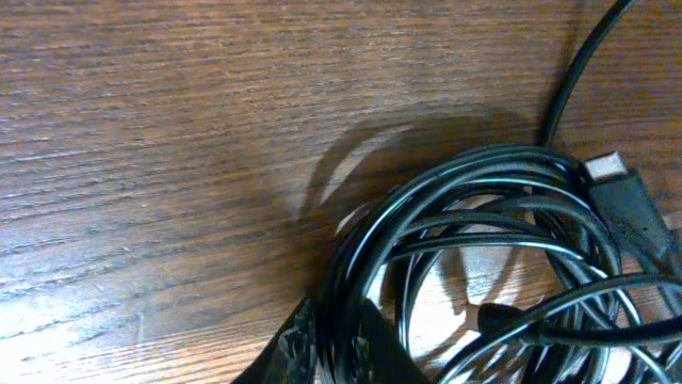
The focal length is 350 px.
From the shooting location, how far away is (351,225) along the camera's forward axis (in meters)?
0.093

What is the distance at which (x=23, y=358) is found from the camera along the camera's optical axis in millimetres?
79

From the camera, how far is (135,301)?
0.270ft

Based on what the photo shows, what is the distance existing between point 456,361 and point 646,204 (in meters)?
0.072

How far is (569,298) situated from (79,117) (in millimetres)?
127

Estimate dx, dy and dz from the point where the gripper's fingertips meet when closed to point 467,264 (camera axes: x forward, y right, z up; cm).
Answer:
(1.3, 4.0, 1.1)

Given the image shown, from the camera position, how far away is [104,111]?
70mm

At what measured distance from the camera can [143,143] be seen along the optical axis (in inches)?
2.89

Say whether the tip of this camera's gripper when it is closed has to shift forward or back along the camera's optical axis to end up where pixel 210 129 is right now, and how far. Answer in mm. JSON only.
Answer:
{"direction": "back", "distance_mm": 19}

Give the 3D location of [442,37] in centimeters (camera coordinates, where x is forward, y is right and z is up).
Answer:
(8.5, 2.5, 3.8)

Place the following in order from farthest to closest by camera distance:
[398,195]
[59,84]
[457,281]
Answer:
[457,281]
[398,195]
[59,84]

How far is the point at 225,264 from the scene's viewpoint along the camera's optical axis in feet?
0.282

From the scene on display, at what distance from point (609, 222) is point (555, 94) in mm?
40

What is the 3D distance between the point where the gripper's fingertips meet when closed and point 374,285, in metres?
0.013

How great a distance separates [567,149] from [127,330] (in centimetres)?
13.3

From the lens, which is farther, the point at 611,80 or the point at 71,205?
the point at 611,80

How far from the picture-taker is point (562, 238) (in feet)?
0.341

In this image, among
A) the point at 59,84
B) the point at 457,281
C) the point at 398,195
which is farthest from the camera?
the point at 457,281

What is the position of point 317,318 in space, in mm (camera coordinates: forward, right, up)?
(89, -6, -32)

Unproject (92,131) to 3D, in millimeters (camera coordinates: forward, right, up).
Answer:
(70, -51, 12)

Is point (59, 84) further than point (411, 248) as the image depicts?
No

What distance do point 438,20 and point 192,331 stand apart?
0.099 meters

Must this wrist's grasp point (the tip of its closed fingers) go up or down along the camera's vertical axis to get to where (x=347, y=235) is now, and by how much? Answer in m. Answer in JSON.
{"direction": "up", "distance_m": 0.022}

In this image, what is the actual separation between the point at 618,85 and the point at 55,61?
145 millimetres

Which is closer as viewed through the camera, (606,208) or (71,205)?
(71,205)

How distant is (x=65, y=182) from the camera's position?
71 mm

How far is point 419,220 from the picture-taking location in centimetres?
9.1
